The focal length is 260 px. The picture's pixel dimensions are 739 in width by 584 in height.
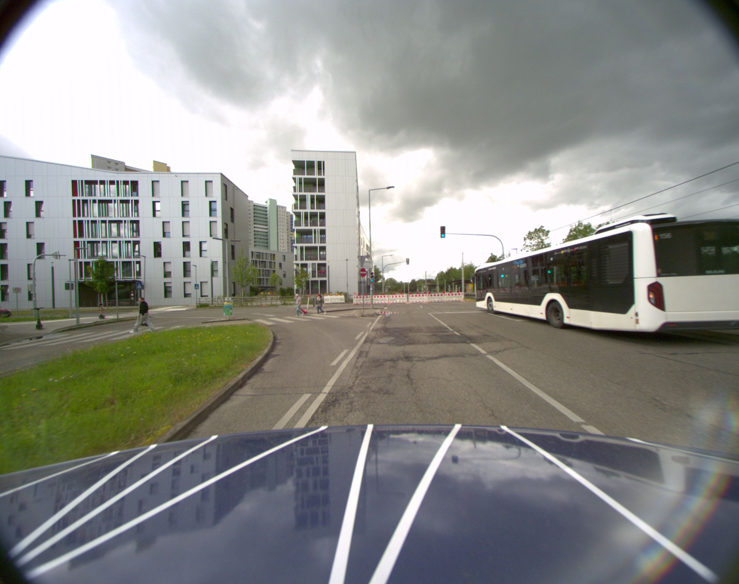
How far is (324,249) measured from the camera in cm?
4493

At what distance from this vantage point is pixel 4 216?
34.9m

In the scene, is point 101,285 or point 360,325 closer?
point 360,325

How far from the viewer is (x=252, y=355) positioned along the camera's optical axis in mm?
6681

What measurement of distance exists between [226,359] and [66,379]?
2690 millimetres

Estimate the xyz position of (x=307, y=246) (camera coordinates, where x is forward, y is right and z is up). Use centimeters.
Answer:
(4303, -1047, 807)

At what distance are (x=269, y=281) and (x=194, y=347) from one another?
2958 inches

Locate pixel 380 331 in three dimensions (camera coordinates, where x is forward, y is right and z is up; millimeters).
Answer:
(10885, 394, -1522)

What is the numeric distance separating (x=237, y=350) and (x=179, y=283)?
1476 inches

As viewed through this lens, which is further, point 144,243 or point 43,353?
point 144,243

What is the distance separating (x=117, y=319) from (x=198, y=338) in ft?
60.2

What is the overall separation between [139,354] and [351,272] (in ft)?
122

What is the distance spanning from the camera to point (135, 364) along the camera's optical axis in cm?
580

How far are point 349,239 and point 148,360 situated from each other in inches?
1522

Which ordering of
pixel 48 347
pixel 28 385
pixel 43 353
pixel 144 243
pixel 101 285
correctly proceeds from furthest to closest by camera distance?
pixel 144 243, pixel 101 285, pixel 48 347, pixel 43 353, pixel 28 385

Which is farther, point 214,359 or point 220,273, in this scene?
point 220,273

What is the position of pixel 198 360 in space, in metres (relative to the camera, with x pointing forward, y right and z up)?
(5.93, -3.93, -1.49)

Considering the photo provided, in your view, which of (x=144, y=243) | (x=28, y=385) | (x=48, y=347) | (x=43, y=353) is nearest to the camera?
(x=28, y=385)

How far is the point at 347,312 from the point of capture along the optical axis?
2147 cm

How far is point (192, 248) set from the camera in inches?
1415

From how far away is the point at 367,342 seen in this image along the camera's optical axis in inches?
335

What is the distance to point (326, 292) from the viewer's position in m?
41.9

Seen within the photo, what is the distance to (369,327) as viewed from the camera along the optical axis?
39.3ft
